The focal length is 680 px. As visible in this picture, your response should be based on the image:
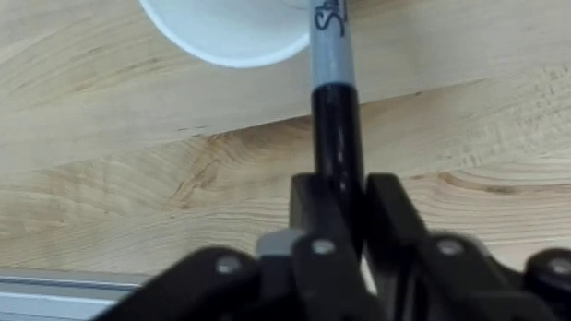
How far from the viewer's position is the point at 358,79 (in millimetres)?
348

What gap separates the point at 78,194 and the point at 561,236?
0.287 m

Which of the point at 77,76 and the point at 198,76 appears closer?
the point at 198,76

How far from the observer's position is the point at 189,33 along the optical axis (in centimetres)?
26.7

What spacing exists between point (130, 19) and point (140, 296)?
0.301 m

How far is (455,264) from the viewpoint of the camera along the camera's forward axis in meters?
0.127

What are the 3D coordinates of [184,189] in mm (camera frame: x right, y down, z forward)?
(-62, 18, 408)

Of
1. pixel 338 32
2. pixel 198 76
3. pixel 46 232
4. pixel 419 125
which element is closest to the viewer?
pixel 338 32

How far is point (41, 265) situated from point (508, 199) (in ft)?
1.041

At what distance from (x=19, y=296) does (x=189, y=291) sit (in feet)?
1.217

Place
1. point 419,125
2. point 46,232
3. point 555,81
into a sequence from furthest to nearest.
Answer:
point 46,232 > point 419,125 > point 555,81

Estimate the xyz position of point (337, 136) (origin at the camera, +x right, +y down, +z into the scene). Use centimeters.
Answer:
(1.3, -0.6, 17.7)

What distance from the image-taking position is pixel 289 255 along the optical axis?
13.3 centimetres

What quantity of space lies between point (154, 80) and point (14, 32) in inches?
4.15

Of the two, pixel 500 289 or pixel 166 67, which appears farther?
pixel 166 67

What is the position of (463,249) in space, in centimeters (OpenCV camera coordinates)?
(3.3, 1.7, 13.2)

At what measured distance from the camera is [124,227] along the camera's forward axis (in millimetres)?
434

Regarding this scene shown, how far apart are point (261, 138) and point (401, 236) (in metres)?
0.242

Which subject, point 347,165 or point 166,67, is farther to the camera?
point 166,67

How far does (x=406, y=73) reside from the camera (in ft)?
1.112

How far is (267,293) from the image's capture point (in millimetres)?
123

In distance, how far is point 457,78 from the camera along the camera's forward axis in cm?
33.1

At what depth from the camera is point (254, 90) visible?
0.371m
